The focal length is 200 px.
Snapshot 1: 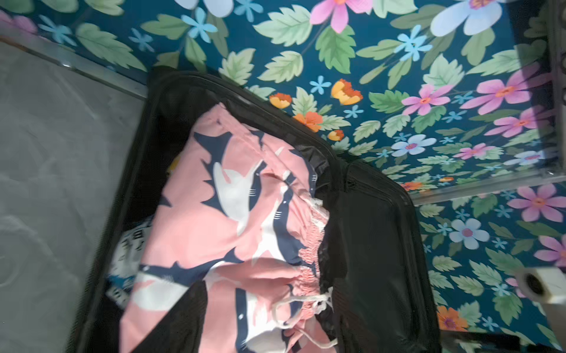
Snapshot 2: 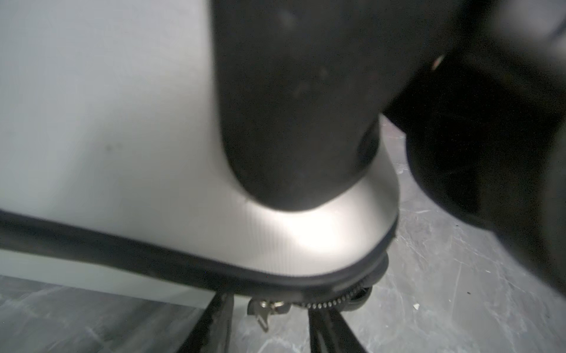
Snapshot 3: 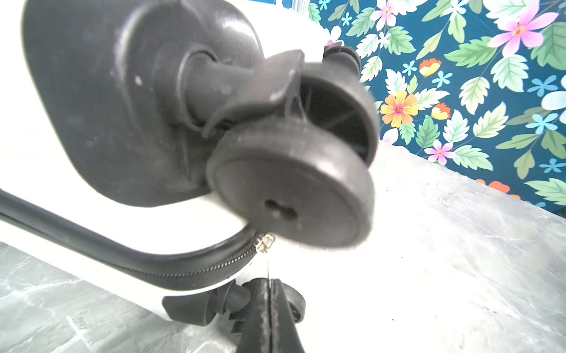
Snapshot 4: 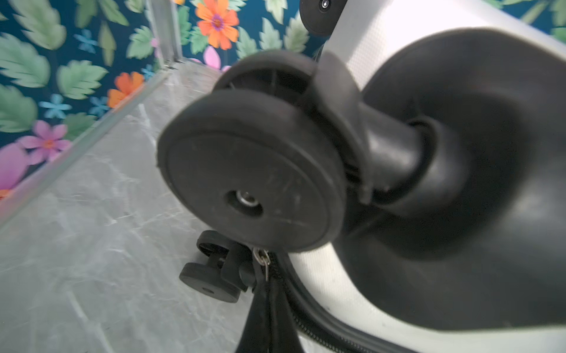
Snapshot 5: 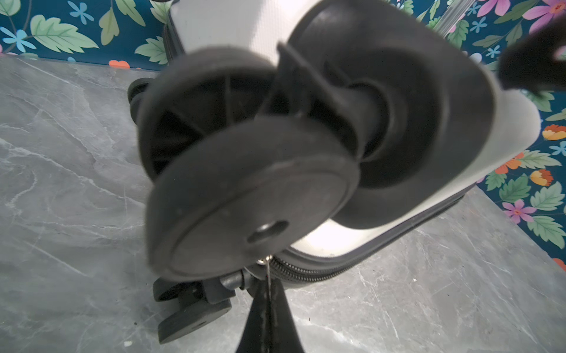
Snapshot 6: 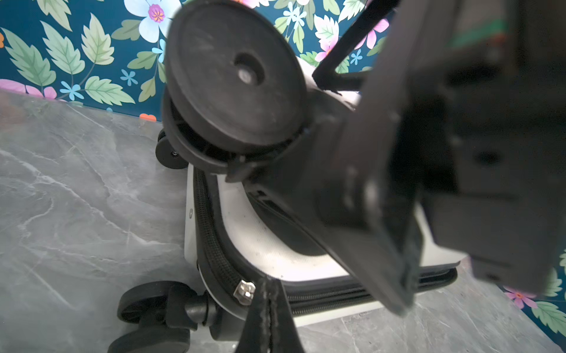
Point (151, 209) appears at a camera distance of 271mm.
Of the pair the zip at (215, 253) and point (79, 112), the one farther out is point (79, 112).
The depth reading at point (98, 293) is 189mm.
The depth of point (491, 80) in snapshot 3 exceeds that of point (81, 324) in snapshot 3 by 213mm.
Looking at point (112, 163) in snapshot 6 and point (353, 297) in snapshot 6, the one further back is point (112, 163) in snapshot 6.
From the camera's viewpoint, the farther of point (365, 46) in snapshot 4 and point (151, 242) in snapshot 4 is point (151, 242) in snapshot 4.
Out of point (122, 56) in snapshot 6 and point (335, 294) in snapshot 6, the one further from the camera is point (122, 56) in snapshot 6.
